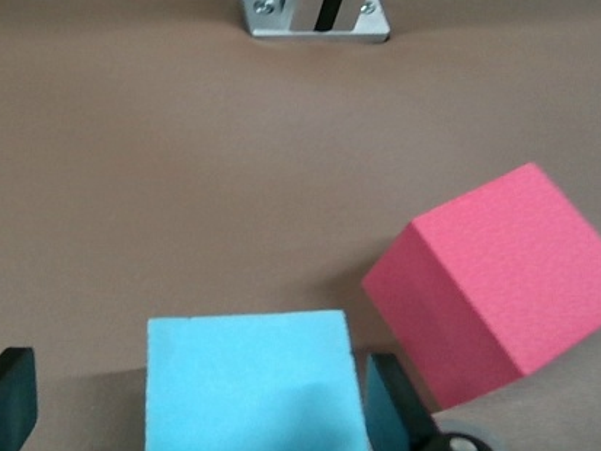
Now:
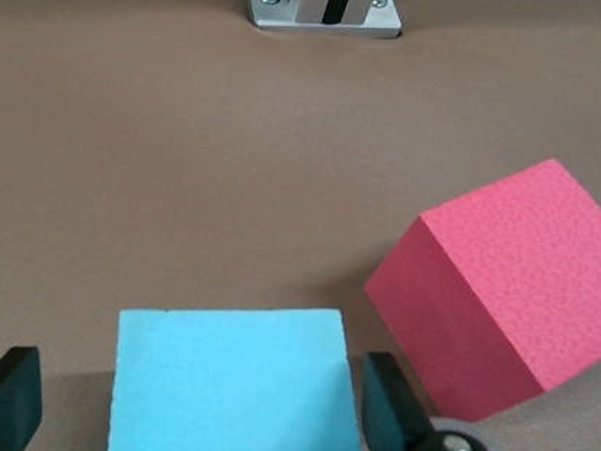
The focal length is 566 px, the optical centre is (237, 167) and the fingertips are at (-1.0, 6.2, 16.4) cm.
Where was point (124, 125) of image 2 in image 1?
[132, 137]
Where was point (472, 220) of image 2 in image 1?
[458, 223]
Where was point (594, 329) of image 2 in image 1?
[567, 319]
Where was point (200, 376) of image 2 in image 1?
[222, 375]
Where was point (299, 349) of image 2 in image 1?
[308, 348]
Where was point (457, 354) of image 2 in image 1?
[447, 343]
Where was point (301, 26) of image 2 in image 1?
[295, 35]
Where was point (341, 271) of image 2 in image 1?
[340, 268]
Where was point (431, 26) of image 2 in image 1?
[418, 30]
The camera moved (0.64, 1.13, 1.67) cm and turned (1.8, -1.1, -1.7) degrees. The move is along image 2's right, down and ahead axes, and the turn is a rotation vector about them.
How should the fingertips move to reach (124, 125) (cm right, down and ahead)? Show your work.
Same point in image 1: (132, 137)
Lens distortion: small
Corrected for the turn = (132, 137) rotated by (-1.8, 1.1, 1.7) degrees = (144, 152)
Shift in y = 152 - 125 = 27 px
Pixels from centre = 152 - 167 = -15 px
Depth = (focal length * move down - pixels from centre * move ahead) / shift = (566 * 1.13 - (-15) * 1.67) / 27 = (639.58 - (-25.05)) / 27 = 664.63 / 27 = 24.6 cm
Right of the camera = (x - centre x) * depth / focal length = (124 - 237) * 24.6 / 566 = -4.9 cm
Down from the camera = (y - centre y) * depth / focal length = (125 - 167) * 24.6 / 566 = -1.8 cm
Offset = (right, down, depth) - fingertips = (-4.9, -1.8, 24.6) - (-1.0, 6.2, 16.4) = (-3.9, -8.0, 8.2) cm
Is that point where the fingertips would close? no
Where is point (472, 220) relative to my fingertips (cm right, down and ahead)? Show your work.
Same point in image 1: (458, 223)
Lens distortion: small
Corrected for the turn = (458, 223) rotated by (-1.8, 1.1, 1.7) degrees = (469, 248)
Shift in y = 248 - 220 = 28 px
Pixels from centre = 248 - 167 = 81 px
Depth = (focal length * move down - pixels from centre * move ahead) / shift = (566 * 1.13 - 81 * 1.67) / 28 = (639.58 - 135.27) / 28 = 504.31 / 28 = 18.0 cm
Right of the camera = (x - centre x) * depth / focal length = (472 - 237) * 18.0 / 566 = 7.5 cm
Down from the camera = (y - centre y) * depth / focal length = (220 - 167) * 18.0 / 566 = 1.7 cm
Offset = (right, down, depth) - fingertips = (7.5, 1.7, 18.0) - (-1.0, 6.2, 16.4) = (8.5, -4.5, 1.6) cm
Is that point where the fingertips would close? no
